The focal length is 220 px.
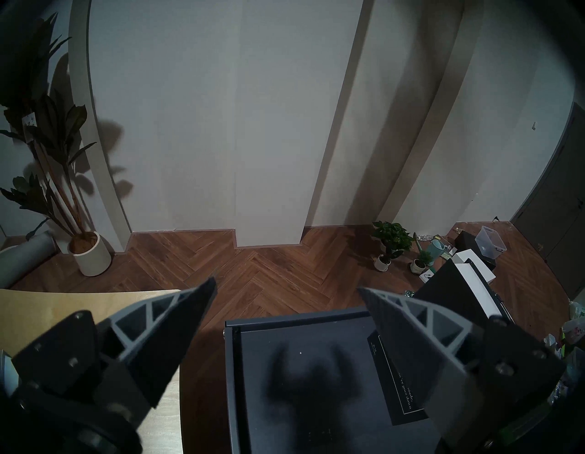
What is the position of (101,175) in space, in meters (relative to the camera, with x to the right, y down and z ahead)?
(-1.093, -0.306, 1.142)

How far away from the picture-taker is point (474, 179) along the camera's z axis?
172.1cm

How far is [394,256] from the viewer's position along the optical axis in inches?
64.08

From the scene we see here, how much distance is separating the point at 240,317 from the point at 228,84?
1.278 m

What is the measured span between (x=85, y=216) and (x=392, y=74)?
2.073 metres

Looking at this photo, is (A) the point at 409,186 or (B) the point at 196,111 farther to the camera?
(A) the point at 409,186

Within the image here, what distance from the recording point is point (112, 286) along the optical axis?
48.65 inches

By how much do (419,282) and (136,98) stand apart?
2.235 metres

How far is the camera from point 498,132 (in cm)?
141.3

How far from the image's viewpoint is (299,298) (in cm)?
141.4

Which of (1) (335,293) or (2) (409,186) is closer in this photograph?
(1) (335,293)

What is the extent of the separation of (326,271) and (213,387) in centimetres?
100.1

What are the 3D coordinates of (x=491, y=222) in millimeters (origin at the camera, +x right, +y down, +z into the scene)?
(2741, -88, 2640)

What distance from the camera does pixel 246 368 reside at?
0.375m

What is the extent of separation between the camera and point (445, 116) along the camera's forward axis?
1.283m

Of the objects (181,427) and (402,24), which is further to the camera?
(402,24)

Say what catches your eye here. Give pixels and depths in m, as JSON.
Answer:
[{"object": "cart", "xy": [300, 333], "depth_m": 0.437}]

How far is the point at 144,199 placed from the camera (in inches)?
56.56
